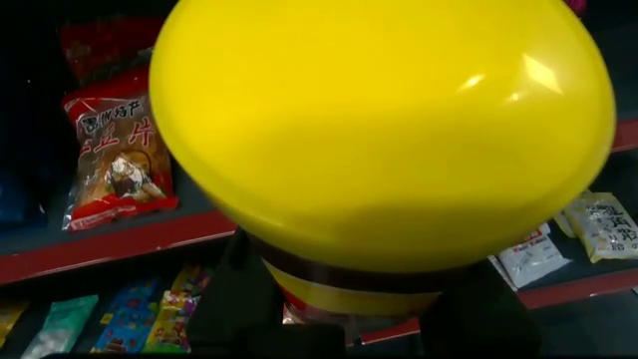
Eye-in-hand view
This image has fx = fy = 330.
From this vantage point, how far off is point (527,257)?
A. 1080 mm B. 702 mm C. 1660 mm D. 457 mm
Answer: B.
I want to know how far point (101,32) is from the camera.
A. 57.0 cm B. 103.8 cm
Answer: A.
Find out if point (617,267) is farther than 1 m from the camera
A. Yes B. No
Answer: B.
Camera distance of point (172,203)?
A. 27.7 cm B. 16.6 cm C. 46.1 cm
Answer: C.
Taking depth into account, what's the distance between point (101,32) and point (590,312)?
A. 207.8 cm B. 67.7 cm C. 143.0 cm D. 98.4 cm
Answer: C.
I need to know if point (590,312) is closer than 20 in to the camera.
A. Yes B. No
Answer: B.
